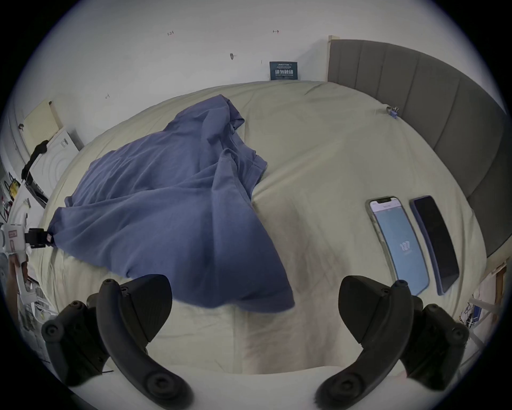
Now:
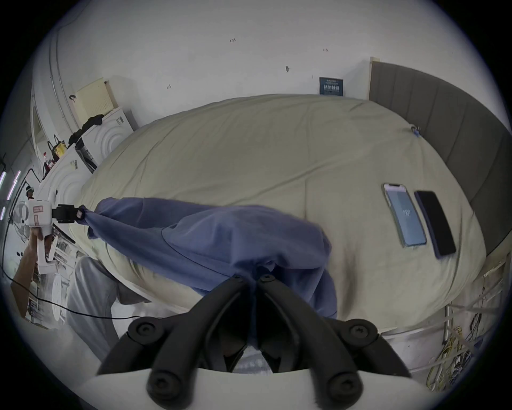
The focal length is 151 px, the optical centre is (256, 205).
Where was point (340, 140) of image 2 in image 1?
[295, 132]
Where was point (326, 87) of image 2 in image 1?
[277, 71]
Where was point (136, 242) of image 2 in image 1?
moved
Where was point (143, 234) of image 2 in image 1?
moved
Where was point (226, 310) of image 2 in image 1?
on the gripper
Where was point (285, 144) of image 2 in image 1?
hidden
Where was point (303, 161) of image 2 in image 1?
hidden
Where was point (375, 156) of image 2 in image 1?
[350, 153]
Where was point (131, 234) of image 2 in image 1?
moved
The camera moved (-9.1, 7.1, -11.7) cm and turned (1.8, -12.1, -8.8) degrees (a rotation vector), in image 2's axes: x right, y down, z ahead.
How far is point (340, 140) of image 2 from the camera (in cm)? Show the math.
Same point in image 1: (295, 132)
Lens distortion: too large to triangulate
Depth by eye ≈ 36.0 cm
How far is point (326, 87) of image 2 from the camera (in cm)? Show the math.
Same point in image 1: (277, 71)
Lens distortion: too large to triangulate
Depth by eye ≈ 79.3 cm
